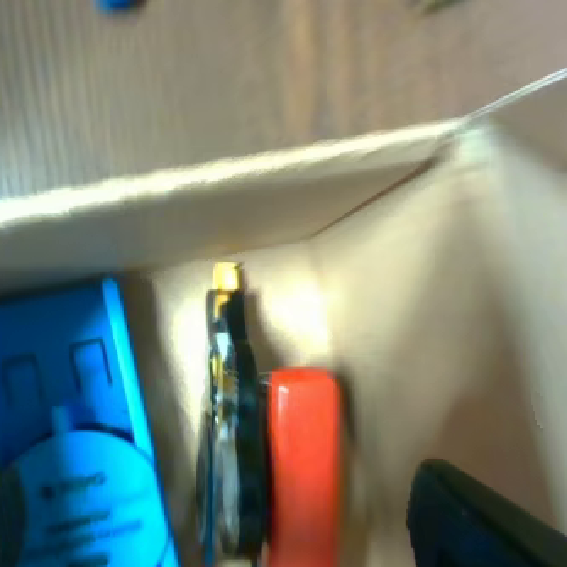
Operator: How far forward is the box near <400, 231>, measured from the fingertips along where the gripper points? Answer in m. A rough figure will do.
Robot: 0.07 meters along the approach axis.
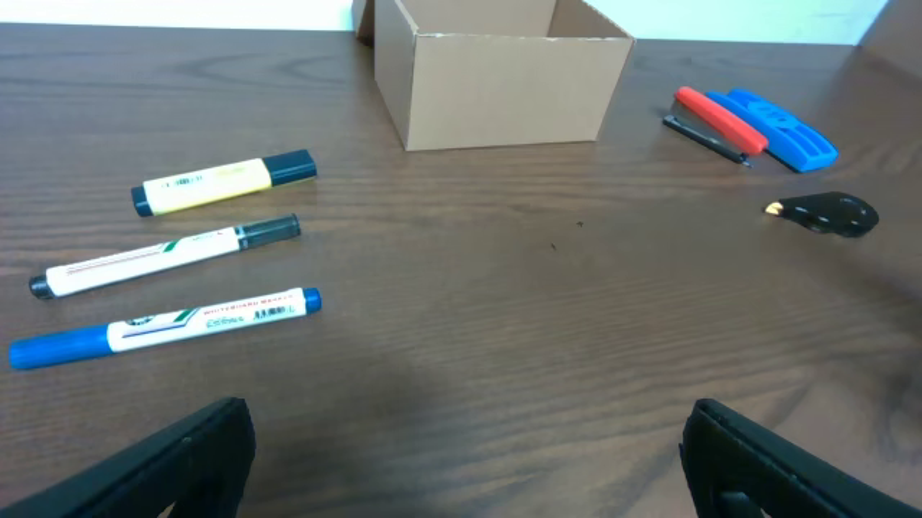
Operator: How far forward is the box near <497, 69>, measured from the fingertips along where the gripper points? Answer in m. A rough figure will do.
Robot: 0.32 meters along the approach axis.
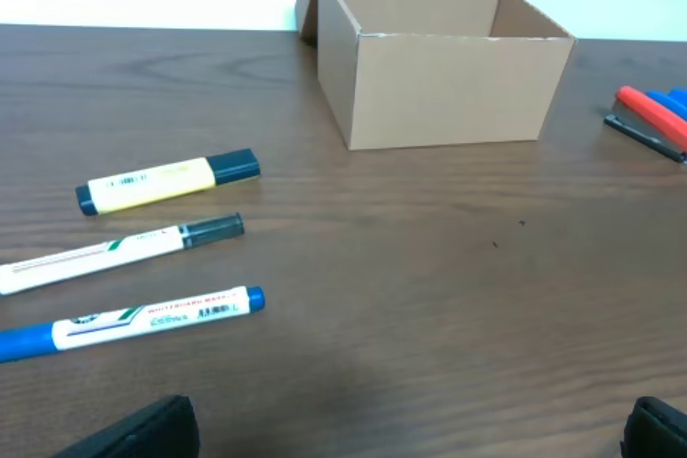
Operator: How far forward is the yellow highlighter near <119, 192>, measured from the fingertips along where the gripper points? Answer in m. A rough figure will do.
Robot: 0.22 meters along the approach axis.
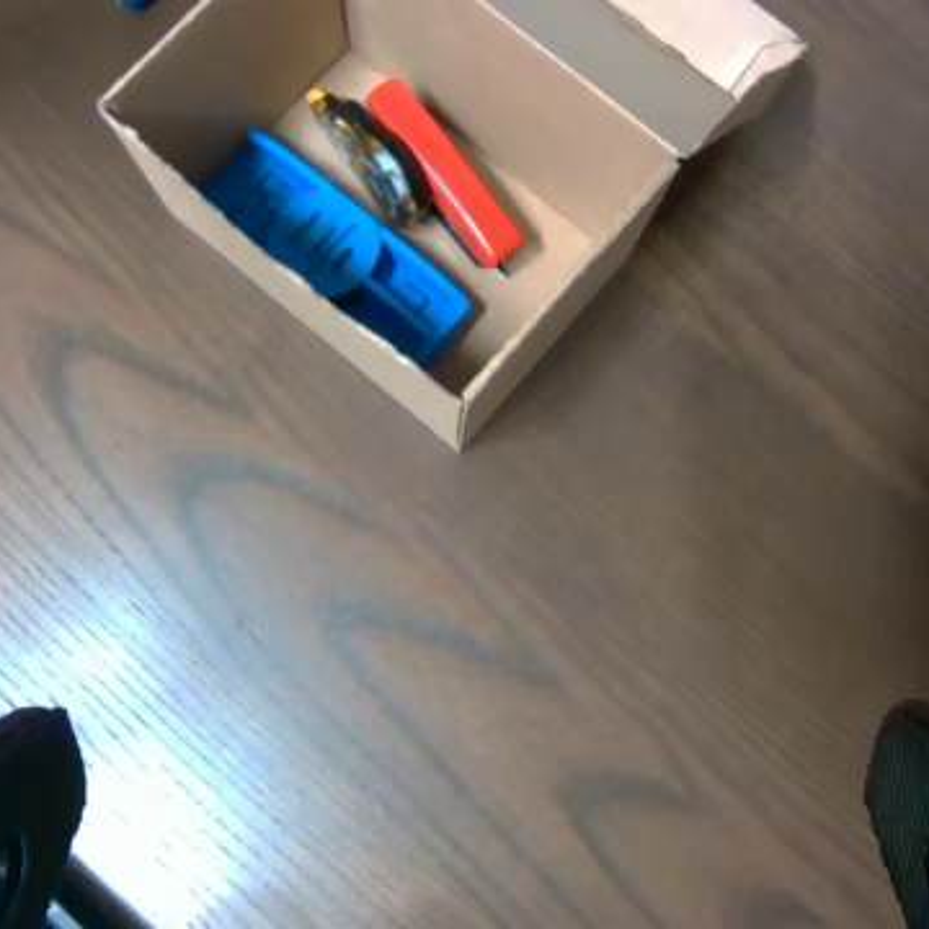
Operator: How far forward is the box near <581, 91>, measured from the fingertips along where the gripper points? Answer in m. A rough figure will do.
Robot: 0.30 meters along the approach axis.
